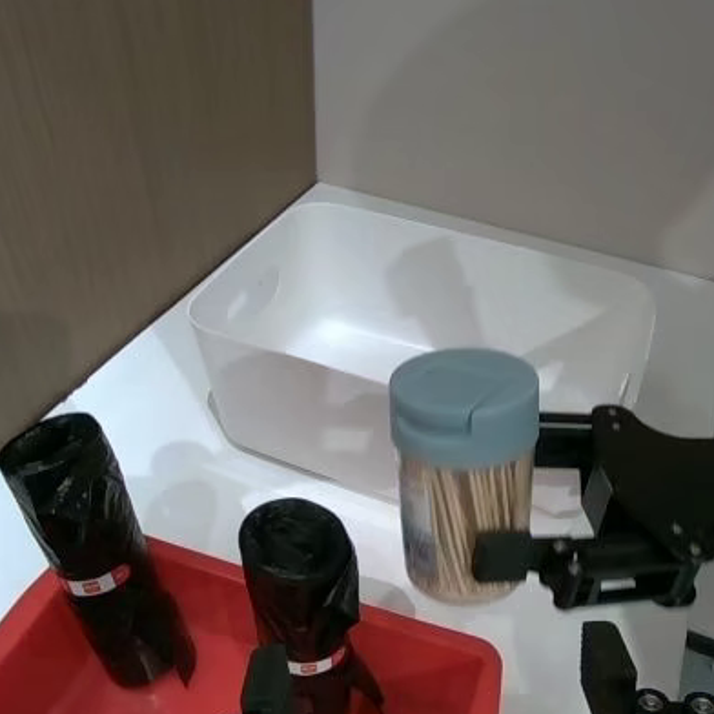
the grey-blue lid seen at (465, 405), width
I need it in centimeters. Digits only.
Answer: 4.6
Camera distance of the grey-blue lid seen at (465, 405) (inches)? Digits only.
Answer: 8.6
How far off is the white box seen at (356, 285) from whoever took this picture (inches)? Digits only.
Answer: 24.7
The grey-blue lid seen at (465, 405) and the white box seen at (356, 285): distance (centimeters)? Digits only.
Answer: 42.9
